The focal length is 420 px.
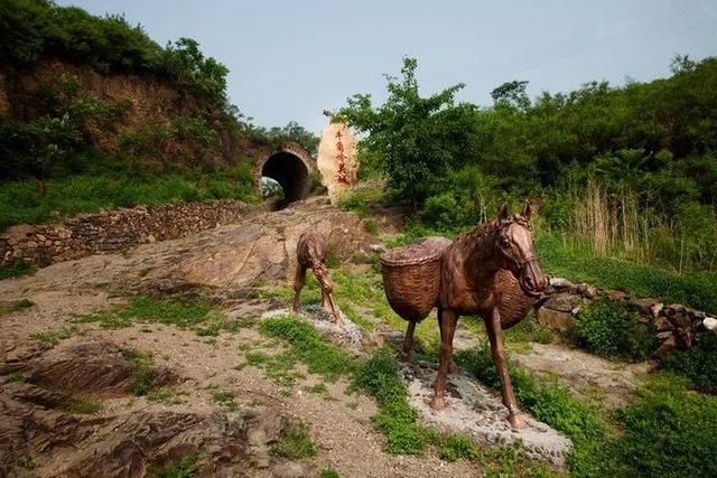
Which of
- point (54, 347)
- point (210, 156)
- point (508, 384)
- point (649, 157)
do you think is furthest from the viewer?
point (210, 156)

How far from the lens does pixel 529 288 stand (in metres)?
3.79

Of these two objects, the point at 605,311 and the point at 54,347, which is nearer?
the point at 54,347

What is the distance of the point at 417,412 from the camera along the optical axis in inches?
198

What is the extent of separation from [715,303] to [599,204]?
418 cm

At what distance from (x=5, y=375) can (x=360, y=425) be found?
13.6ft

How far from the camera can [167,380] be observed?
555 centimetres

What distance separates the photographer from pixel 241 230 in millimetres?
12781

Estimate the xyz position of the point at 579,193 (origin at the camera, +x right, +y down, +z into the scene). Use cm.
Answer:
(657, -136, 1260)

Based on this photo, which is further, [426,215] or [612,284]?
[426,215]

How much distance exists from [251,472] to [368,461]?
1.20 m

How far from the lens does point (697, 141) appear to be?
12.0 metres

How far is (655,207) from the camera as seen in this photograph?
11.1m

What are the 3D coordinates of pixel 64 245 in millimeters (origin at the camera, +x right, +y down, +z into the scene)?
(-8266, 189, 11922)

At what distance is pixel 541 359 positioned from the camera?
7.32 m

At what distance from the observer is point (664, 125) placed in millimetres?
12750

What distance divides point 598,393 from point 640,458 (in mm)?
1812

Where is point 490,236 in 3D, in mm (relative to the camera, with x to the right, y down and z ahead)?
(1378, -23, 4441)

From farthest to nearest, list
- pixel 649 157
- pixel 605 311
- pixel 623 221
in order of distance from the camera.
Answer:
1. pixel 649 157
2. pixel 623 221
3. pixel 605 311

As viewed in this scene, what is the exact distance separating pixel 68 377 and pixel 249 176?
16215 mm

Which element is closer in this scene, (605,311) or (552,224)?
(605,311)

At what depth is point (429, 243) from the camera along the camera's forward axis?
5.42 m

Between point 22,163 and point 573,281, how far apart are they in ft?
51.4
